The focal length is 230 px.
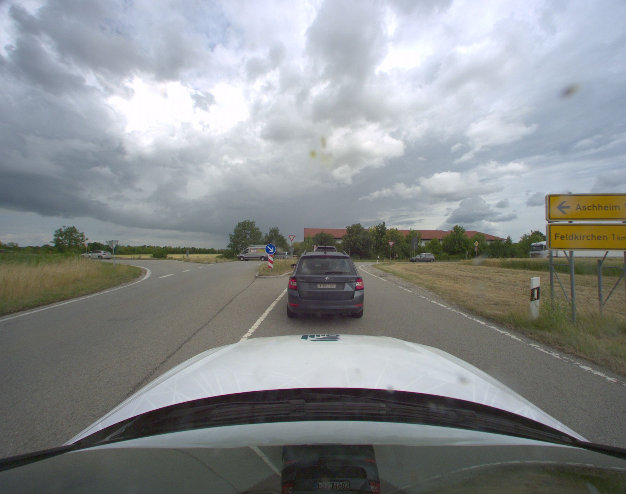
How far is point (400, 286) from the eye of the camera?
9.91 metres

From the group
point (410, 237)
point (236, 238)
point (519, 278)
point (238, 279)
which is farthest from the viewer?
point (410, 237)

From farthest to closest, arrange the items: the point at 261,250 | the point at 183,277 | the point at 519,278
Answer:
the point at 261,250 > the point at 519,278 > the point at 183,277

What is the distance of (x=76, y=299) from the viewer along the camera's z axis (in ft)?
24.0

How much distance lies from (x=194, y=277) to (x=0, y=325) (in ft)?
25.9

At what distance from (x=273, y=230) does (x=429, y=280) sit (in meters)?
57.8

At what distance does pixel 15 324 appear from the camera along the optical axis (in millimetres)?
4956

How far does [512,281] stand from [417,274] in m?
5.26

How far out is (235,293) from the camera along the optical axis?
798cm

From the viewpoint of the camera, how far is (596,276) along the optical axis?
47.6 ft

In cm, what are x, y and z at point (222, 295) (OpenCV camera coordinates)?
(-314, 161, 771)

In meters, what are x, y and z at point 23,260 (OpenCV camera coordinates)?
(-23.66, 1.20, 18.86)

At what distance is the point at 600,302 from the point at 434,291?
199 inches

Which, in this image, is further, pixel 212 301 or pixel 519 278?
pixel 519 278

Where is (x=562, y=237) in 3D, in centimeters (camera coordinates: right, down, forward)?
(544, -18, 521)

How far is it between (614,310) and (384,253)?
49359mm

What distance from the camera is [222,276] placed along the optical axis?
1351cm

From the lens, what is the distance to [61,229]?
46.7 metres

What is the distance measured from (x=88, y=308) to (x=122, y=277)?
857 cm

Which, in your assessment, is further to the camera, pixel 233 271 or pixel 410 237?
pixel 410 237

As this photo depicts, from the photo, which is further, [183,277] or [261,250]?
[261,250]

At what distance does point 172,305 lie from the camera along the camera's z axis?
21.2ft

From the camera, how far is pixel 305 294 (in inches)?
179
